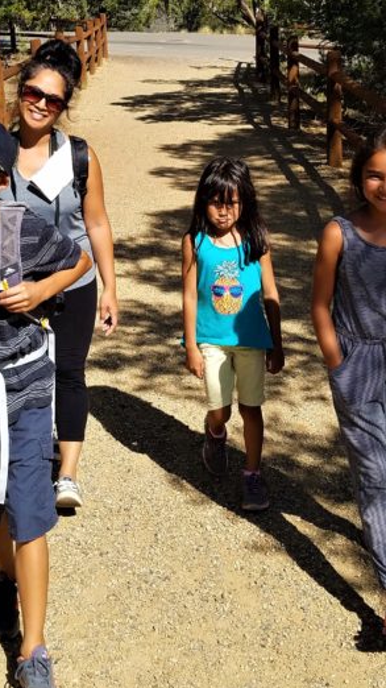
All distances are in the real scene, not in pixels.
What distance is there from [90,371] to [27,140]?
2.05m

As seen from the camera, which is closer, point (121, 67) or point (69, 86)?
point (69, 86)

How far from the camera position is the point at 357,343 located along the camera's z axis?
113 inches

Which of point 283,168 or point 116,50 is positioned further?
point 116,50

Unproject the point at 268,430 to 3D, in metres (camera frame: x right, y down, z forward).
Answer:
(0.35, 0.40, 4.45)

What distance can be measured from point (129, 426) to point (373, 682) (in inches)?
75.6

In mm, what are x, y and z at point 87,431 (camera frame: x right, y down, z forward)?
(-496, 408, 4466)

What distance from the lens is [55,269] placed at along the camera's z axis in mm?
2602

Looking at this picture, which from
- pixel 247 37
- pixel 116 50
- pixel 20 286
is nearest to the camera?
pixel 20 286

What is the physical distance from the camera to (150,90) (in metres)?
17.5

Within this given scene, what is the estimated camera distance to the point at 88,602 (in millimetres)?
3235

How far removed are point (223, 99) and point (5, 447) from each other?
14.4 metres

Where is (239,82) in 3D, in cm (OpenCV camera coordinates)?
(91, -511, 1816)

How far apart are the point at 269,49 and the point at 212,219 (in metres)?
13.9

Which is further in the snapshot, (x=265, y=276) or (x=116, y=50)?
(x=116, y=50)

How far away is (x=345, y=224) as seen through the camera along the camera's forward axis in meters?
2.80

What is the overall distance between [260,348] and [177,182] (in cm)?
647

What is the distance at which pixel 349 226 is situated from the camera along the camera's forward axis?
9.18ft

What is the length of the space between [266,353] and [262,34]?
16472 millimetres

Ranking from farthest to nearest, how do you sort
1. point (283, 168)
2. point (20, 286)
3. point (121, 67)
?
point (121, 67)
point (283, 168)
point (20, 286)

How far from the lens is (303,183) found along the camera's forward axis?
9207 millimetres

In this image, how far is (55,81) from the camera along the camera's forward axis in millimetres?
3120

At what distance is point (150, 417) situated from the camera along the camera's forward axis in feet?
15.1
